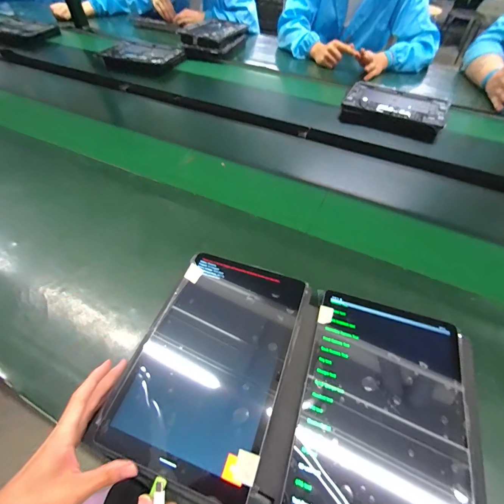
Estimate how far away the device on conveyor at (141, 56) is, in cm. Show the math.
Edge pixels: (98, 54), (184, 59)
True size ≈ 30.3 cm
Apparent size = √((184 − 98)² + (59 − 54)²) = 86 px
Focal length ≈ 280 px
Depth = focal length × true size / apparent size = 280 × 30.3 / 86 = 98.7 cm
